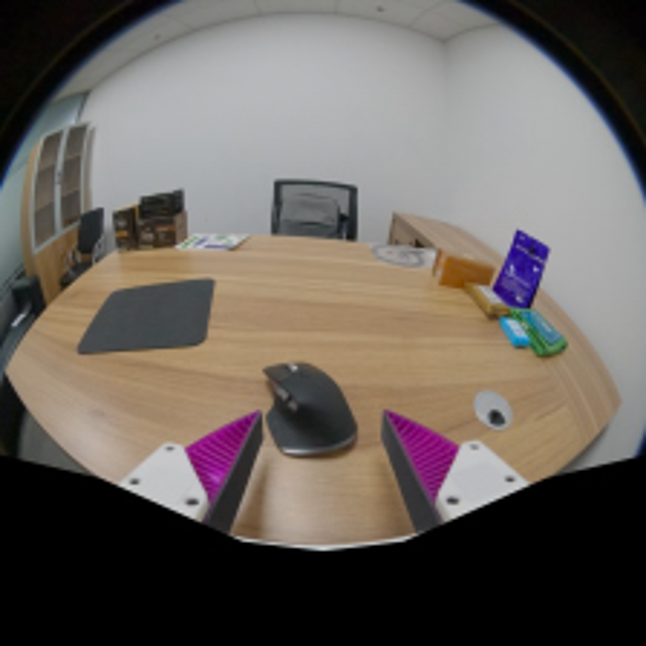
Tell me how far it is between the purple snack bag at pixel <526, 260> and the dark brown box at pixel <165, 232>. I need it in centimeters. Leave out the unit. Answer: 99.2
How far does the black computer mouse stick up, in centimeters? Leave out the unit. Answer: 4.3
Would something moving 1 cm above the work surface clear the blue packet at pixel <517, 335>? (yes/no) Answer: no
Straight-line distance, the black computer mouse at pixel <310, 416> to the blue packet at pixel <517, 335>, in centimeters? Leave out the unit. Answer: 42.5
